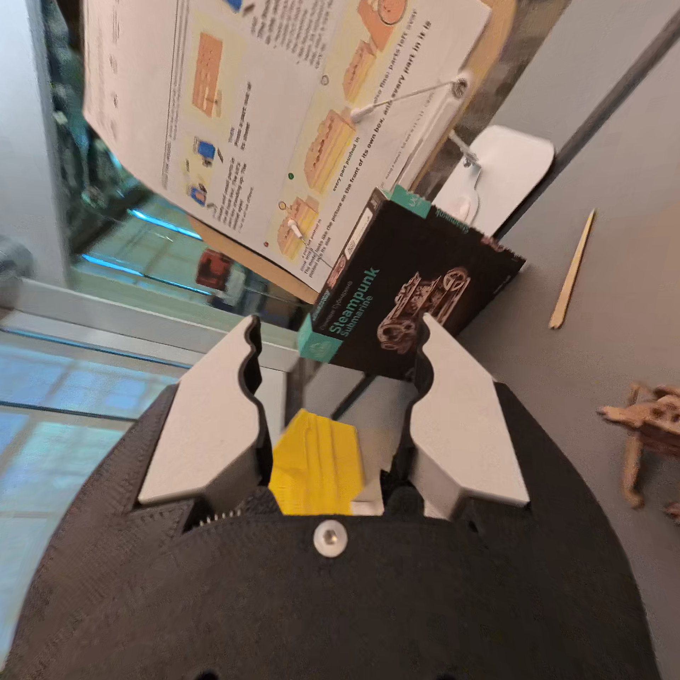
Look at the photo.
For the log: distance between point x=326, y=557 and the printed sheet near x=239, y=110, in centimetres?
About 36.7 cm
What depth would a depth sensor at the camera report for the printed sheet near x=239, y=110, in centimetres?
About 28.3 cm
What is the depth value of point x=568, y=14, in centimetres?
About 32.7 cm
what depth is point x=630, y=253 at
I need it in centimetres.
About 21.6 cm
